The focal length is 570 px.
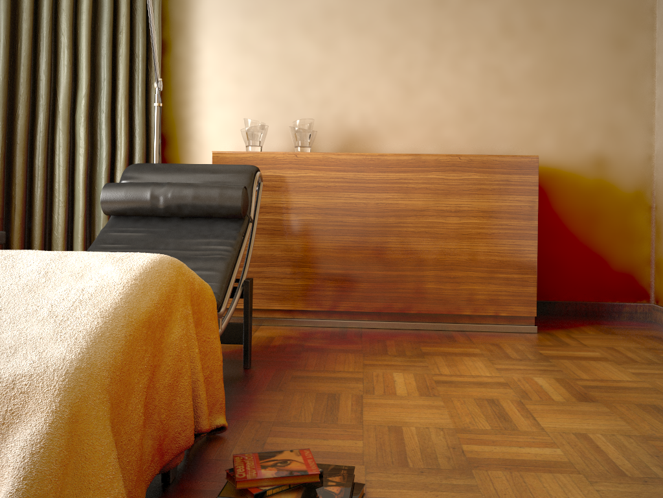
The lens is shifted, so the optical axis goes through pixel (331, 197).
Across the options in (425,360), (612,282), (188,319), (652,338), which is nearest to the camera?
(188,319)

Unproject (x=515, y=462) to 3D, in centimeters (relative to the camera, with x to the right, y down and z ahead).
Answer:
(46, 66, 143)

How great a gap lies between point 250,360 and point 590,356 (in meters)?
1.45

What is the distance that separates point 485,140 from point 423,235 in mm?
803

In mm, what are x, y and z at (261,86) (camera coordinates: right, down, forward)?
(-419, -660, 3410)

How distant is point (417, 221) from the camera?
292 cm

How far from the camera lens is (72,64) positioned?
9.64ft

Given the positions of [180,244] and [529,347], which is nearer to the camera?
[180,244]

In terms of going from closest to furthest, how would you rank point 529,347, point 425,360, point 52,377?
point 52,377 → point 425,360 → point 529,347

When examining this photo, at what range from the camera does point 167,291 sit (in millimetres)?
1240

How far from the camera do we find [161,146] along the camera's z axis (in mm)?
3437

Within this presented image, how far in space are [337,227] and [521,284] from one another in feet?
3.20

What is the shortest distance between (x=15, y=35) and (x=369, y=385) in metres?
2.35

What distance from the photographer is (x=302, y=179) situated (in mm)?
2948

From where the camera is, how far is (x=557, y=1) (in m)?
3.33

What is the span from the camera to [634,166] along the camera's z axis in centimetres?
329

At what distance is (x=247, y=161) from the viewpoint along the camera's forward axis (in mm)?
2964

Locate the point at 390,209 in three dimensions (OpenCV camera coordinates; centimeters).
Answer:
(30, 6, 292)

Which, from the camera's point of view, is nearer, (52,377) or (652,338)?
(52,377)

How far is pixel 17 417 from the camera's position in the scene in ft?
2.81

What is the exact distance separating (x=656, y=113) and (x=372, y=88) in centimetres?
163

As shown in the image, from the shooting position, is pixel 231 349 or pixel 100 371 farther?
pixel 231 349

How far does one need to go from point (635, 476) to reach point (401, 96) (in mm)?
2383
